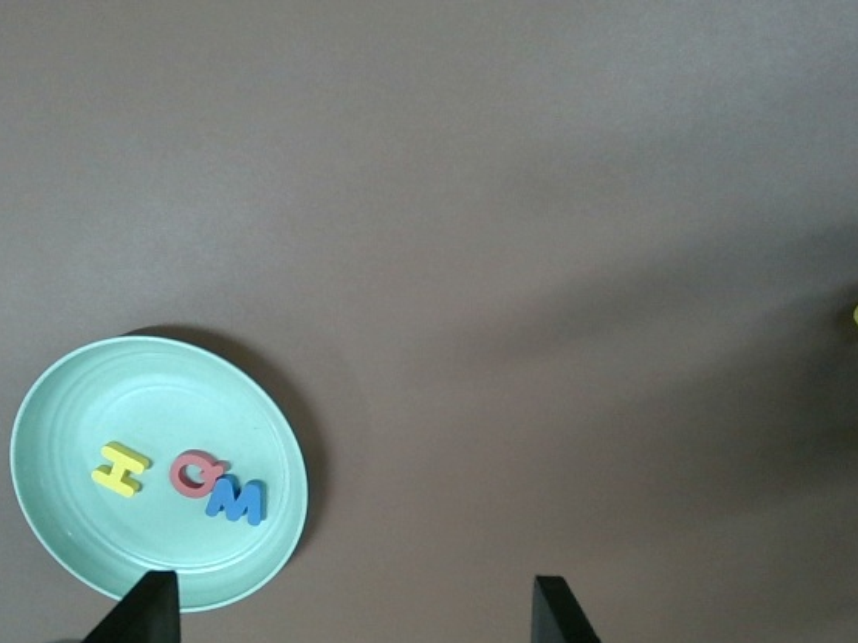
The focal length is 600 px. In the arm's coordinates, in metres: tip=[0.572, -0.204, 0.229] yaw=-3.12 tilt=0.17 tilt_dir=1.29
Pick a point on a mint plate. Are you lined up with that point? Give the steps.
Mint plate: pixel (81, 419)
Going straight down, the gripper lands at: (397, 383)
Gap right in the image ~ -0.215 m
Gap up in the image ~ -0.021 m
Image right, in the arm's axes = (cos(yaw), sin(yaw)) = (cos(-3.12), sin(-3.12)) = (-1.000, -0.022)
Image up, in the arm's axes = (-sin(yaw), cos(yaw)) = (0.022, -1.000)
Move = gap right * image right + gap up * image up = -0.215 * (-1.000, -0.022) + (-0.021) * (0.022, -1.000) = (0.215, 0.026) m
New position = tip + move = (0.572, -0.204) + (0.215, 0.026) = (0.787, -0.178) m
Length of the move = sqrt(0.215**2 + 0.026**2) = 0.217 m
Lined up (within 0.02 m)? 0.217 >= 0.02, so no
